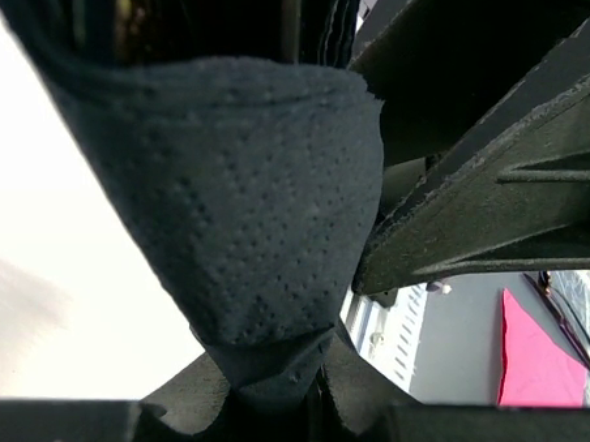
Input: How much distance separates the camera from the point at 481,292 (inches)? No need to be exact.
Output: 22 inches.
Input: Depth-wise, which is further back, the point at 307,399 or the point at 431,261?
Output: The point at 431,261.
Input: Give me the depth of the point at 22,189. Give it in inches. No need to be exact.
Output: 10 inches.
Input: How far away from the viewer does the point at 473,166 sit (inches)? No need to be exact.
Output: 4 inches.
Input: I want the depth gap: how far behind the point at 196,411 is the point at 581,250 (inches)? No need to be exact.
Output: 2 inches.
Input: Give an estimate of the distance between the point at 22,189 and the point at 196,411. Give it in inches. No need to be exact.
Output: 9 inches.
